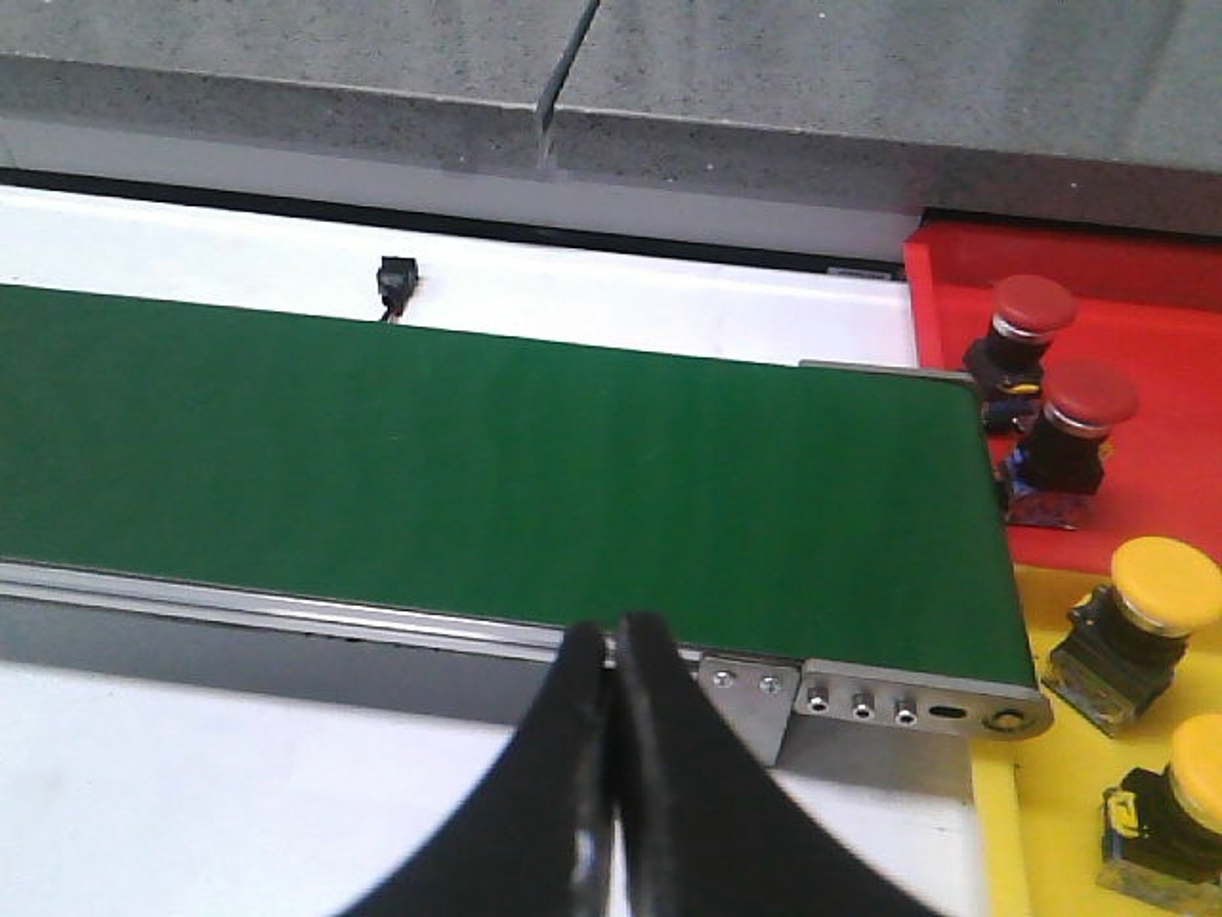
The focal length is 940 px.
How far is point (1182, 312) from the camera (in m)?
0.549
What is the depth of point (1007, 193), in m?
0.514
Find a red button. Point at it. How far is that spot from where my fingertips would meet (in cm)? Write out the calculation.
Where the fingertips would meet: at (629, 694), depth ≈ 11.7 cm
Red button: at (1028, 300), depth ≈ 43.3 cm
Ahead = object depth - fingertip depth = 43.3 - 11.7 = 31.6 cm
Right of the fingertips ≈ 19.0 cm
Down from the fingertips ≈ -9.4 cm
Total distance = √(ahead² + right² + down²) = √(31.6² + 19.0² + (-9.4)²) = 38.1 cm
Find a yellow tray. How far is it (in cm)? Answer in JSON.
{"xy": [1037, 788], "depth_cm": 35.1}
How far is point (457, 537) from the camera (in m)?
0.343
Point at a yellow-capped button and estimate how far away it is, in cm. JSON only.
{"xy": [1169, 581], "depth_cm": 32.4}
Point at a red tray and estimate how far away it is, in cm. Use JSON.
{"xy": [1148, 295], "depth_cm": 54.9}
